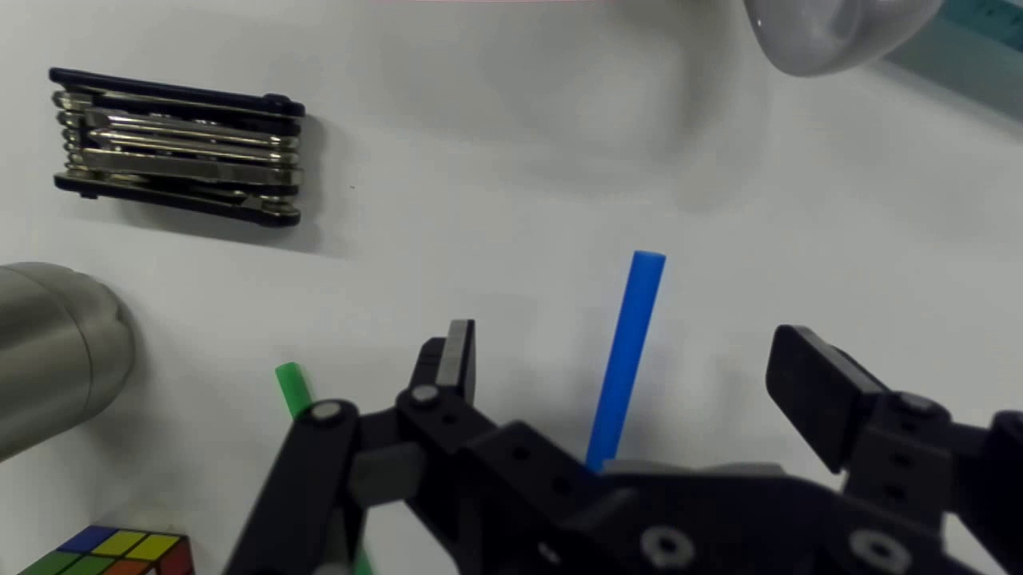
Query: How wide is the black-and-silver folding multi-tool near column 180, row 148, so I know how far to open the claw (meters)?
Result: 0.041
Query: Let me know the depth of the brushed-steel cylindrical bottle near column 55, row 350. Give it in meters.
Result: 0.198
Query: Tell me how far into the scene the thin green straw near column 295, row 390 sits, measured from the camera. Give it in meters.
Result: 0.224
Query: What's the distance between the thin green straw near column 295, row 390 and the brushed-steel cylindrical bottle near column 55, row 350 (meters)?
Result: 0.083
